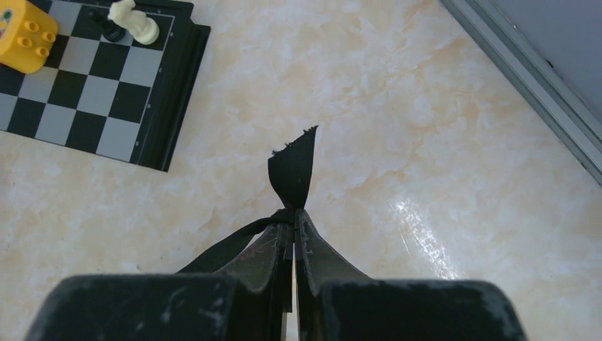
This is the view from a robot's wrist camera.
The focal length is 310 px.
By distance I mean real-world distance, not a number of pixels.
Distance, pixel x=99, y=67 to pixel x=379, y=244?
Answer:
30.8 cm
Is the camera more than 21 cm away from pixel x=379, y=197? Reply YES or NO.
Answer:
YES
Work out how far pixel x=434, y=45 is from the camera's viewpoint.
Answer:
27.8 cm
What distance separates pixel x=309, y=200 from the camera?
Answer:
27.5 cm
